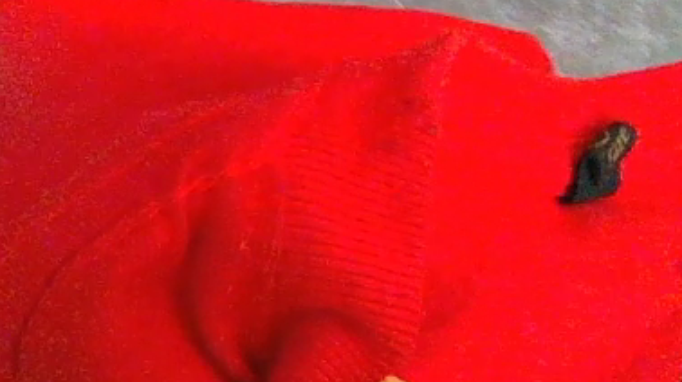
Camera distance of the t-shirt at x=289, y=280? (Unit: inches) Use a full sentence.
In this image, the depth of the t-shirt at x=289, y=280 is roughly 3.1 in.

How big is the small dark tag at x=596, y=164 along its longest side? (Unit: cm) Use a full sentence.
Measured along its longest side, the small dark tag at x=596, y=164 is about 1.7 cm.

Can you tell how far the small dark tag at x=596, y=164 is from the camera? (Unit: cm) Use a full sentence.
The distance between the lens and the small dark tag at x=596, y=164 is 12.8 cm.

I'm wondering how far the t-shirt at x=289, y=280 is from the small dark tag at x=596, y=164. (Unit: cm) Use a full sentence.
The vector from the small dark tag at x=596, y=164 to the t-shirt at x=289, y=280 has a length of 7.7 cm.

